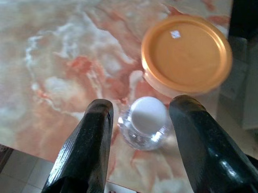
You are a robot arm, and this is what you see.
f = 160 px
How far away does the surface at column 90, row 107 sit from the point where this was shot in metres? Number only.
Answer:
0.09
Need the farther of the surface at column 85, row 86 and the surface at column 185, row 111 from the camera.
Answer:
surface at column 85, row 86
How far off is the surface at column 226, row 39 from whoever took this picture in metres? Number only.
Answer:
0.23
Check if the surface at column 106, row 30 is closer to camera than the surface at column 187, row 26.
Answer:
No.
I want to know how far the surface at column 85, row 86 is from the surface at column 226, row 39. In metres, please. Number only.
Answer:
0.23
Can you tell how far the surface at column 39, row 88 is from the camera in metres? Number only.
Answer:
0.27
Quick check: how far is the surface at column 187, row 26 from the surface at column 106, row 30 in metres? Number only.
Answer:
0.15
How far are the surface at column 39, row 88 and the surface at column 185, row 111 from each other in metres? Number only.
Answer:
0.27
